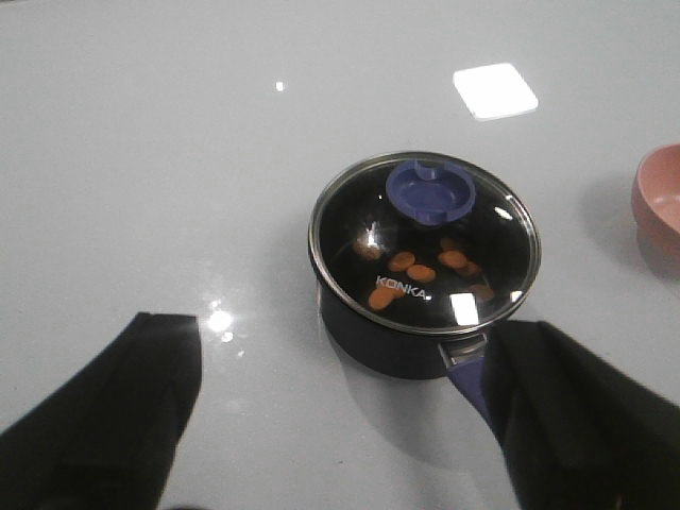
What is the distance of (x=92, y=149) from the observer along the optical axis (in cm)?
57.5

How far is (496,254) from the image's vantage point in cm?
38.5

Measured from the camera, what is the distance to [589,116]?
61.5cm

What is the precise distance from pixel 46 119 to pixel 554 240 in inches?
22.45

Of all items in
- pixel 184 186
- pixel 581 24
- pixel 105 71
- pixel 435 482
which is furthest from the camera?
pixel 581 24

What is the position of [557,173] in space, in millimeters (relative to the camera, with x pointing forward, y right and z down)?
(558, 231, -62)

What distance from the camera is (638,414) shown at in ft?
0.240

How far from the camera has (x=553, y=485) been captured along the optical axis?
0.247 ft

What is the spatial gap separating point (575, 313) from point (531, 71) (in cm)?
35.0

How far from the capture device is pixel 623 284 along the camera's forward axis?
0.474 meters

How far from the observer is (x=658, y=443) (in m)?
0.068

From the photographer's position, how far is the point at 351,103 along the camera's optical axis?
62.9 cm

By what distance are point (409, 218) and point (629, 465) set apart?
0.919ft

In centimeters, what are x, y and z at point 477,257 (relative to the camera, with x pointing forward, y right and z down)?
(38.5, 10.1, 1.9)

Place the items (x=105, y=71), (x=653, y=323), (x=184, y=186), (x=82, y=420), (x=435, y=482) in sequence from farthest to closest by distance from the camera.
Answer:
(x=105, y=71), (x=184, y=186), (x=653, y=323), (x=435, y=482), (x=82, y=420)

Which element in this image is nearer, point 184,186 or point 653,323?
point 653,323

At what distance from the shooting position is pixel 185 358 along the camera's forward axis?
0.316 feet

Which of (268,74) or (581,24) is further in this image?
(581,24)

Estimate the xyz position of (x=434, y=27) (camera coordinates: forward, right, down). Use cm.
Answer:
(72.7, 12.9, -28.4)

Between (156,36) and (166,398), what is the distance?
72.2 cm

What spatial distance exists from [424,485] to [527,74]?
0.510 meters

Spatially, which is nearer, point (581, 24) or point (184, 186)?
point (184, 186)

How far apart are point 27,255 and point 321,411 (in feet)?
1.024
